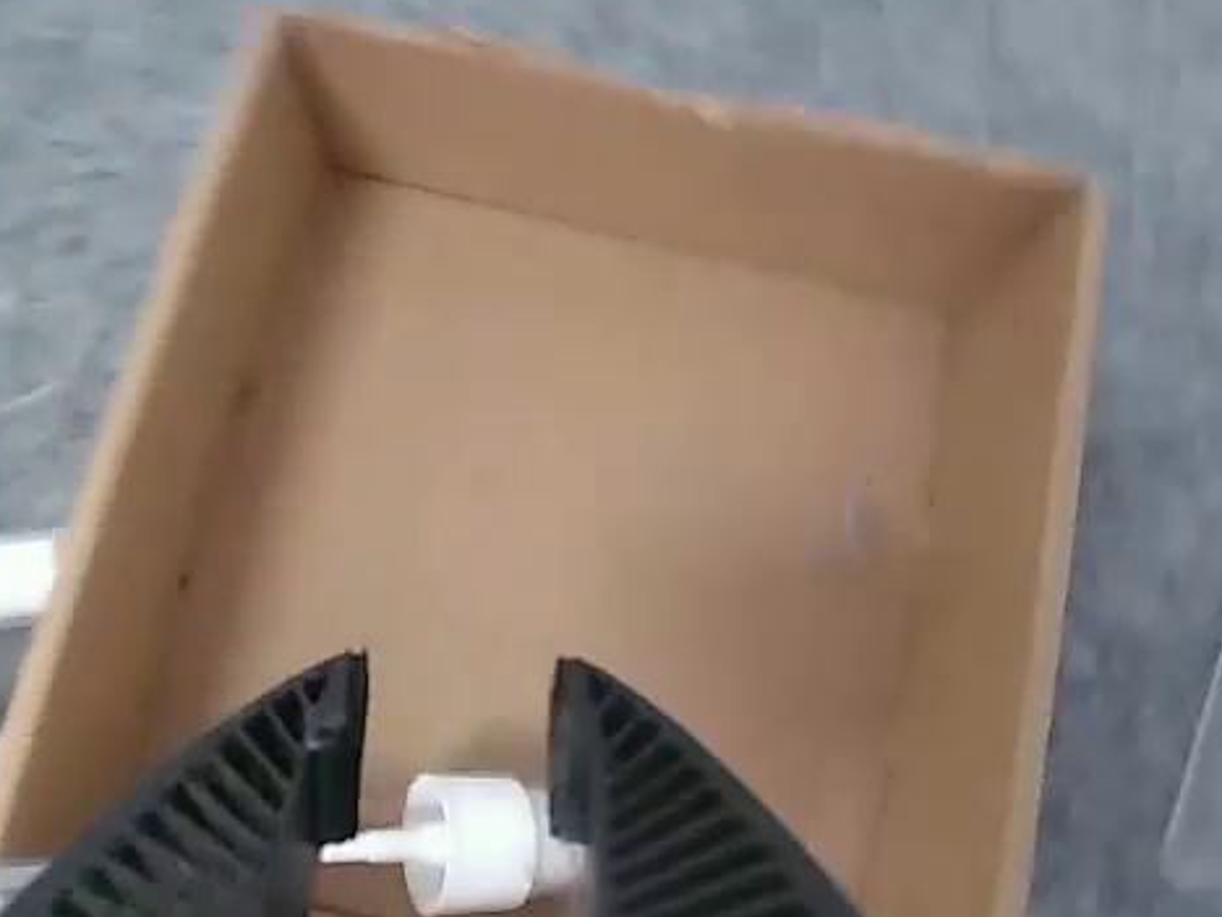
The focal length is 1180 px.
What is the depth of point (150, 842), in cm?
10.1
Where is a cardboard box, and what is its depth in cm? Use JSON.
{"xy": [536, 361], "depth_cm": 25.8}
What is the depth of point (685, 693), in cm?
23.8
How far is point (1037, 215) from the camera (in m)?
0.223
